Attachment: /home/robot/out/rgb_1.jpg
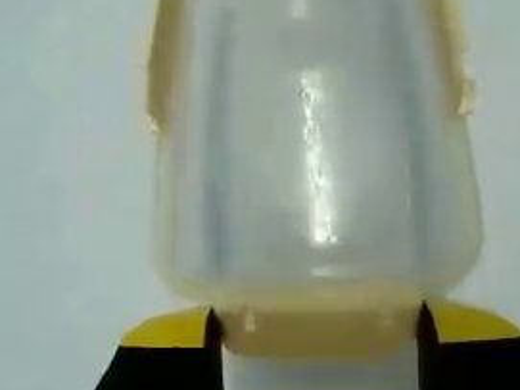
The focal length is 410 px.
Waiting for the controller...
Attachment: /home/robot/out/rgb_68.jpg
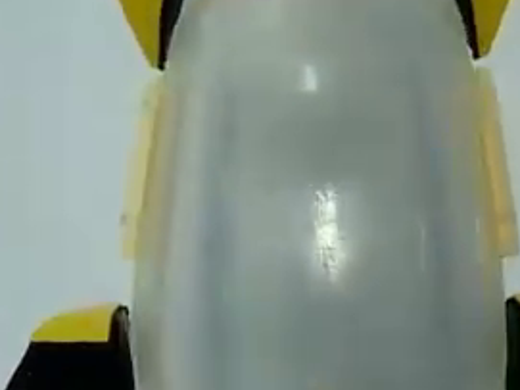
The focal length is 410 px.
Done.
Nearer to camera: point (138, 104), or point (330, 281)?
Point (330, 281).

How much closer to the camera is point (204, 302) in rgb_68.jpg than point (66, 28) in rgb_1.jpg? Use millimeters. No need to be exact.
87 millimetres.

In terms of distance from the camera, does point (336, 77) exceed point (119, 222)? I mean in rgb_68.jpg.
No.

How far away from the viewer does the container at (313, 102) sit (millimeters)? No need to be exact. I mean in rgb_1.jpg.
198 millimetres.

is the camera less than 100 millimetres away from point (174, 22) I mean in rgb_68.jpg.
No.

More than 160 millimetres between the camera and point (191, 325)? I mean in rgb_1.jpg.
No.

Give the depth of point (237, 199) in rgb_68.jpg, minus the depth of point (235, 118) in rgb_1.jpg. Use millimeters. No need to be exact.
-33 millimetres.

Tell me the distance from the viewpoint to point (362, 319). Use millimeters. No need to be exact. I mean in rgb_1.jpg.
116 millimetres.

